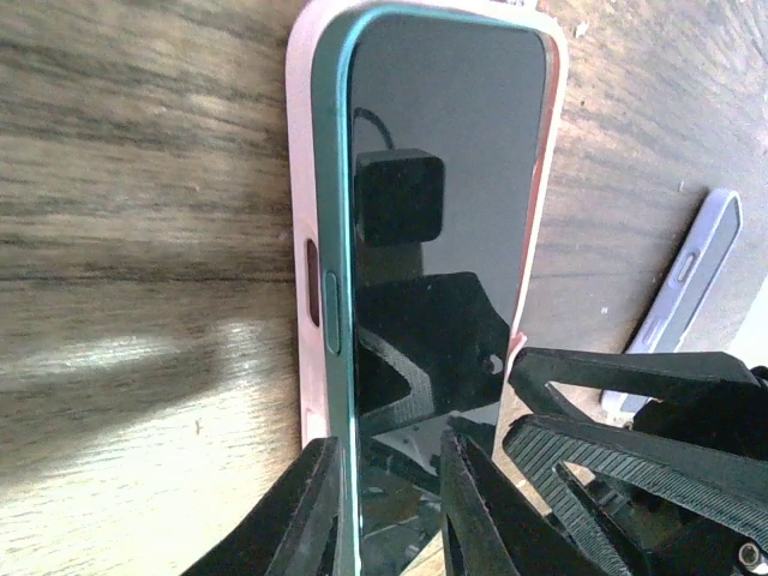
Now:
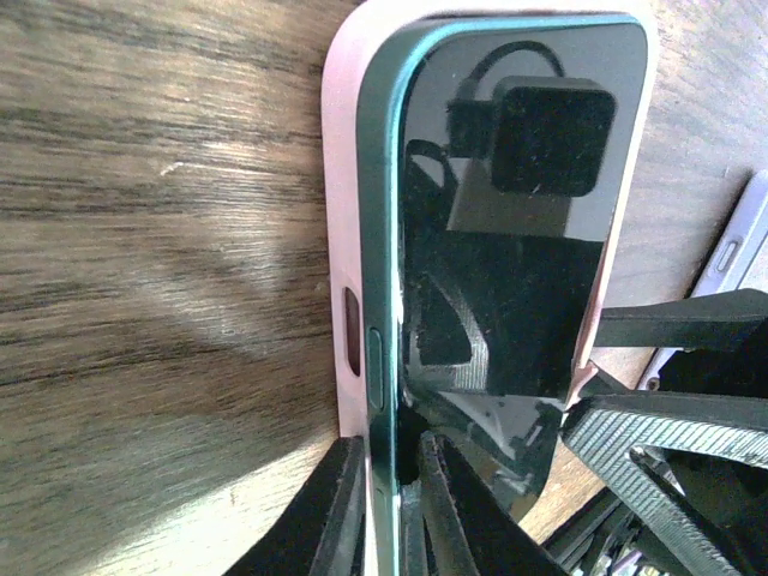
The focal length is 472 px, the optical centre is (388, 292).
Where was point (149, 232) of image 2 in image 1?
[135, 164]
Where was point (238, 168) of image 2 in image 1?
[214, 119]
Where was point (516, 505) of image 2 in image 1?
hidden
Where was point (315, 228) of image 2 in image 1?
[279, 182]
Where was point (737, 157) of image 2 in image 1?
[691, 174]
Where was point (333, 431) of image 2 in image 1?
[294, 379]
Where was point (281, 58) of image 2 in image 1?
[253, 30]
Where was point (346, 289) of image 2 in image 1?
[307, 241]
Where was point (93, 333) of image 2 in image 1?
[82, 246]
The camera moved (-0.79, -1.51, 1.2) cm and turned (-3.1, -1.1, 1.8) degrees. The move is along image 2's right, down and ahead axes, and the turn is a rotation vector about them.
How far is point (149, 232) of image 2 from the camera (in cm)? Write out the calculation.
In image 1: (135, 164)
Lens distortion: small
Corrected for the turn = (135, 164) rotated by (3.1, 1.1, -1.8) degrees = (138, 146)
Disparity in y = 146 - 232 = -86 px
Pixels from centre = 146 - 292 = -146 px
Depth = (focal length * move down - pixels from centre * move ahead) / disparity = (472 * (-1.51) - (-146) * 1.2) / (-86) = (-712.72 - (-175.2)) / (-86) = -537.52 / (-86) = 6.3 cm
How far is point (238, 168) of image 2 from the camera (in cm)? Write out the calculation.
In image 1: (214, 119)
Lens distortion: small
Corrected for the turn = (214, 119) rotated by (3.1, 1.1, -1.8) degrees = (215, 96)
Disparity in y = 96 - 168 = -72 px
Pixels from centre = 96 - 292 = -196 px
Depth = (focal length * move down - pixels from centre * move ahead) / disparity = (472 * (-1.51) - (-196) * 1.2) / (-72) = (-712.72 - (-235.2)) / (-72) = -477.52 / (-72) = 6.6 cm
